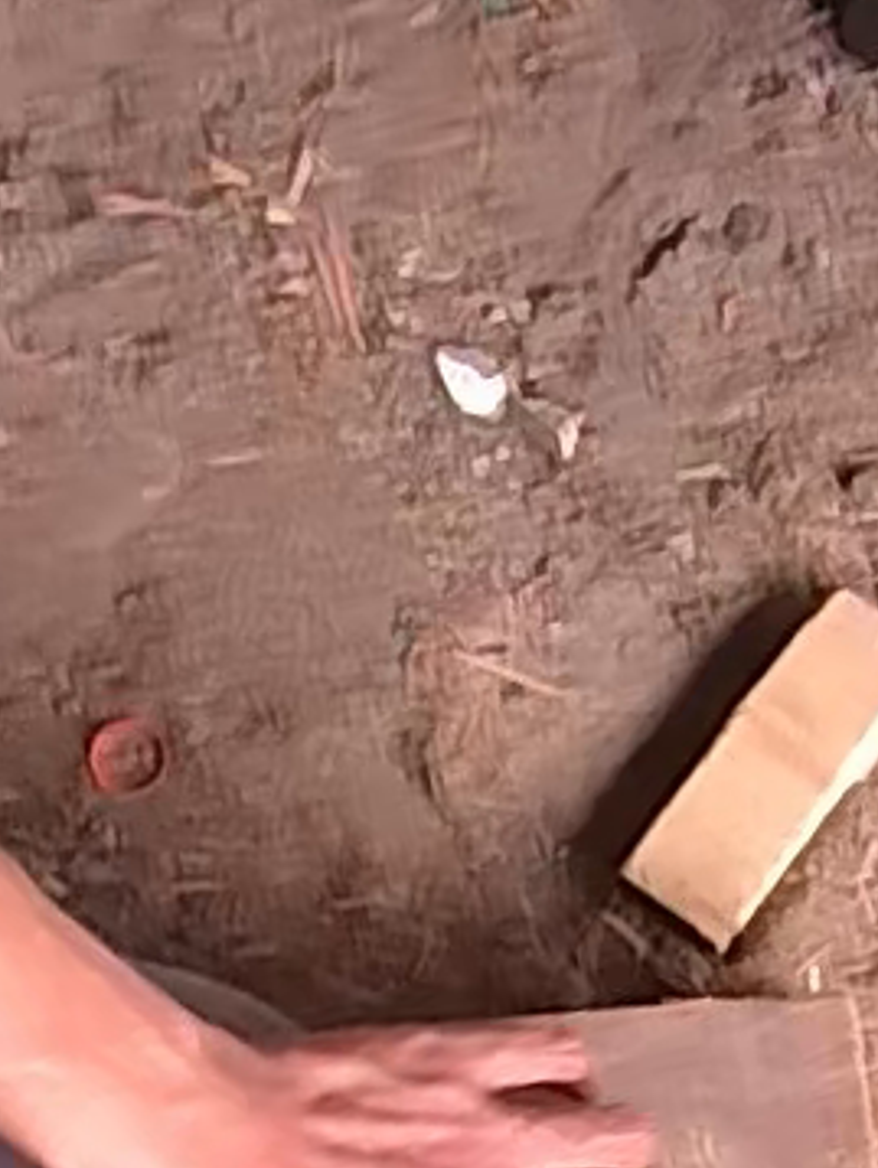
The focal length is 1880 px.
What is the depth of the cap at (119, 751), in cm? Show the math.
Endpoints: (124, 715), (124, 797)
True size ≈ 2.9 cm
Apparent size = 797 - 715 = 82 px
Depth = focal length * true size / apparent size = 1880 * 2.9 / 82 = 66.5 cm
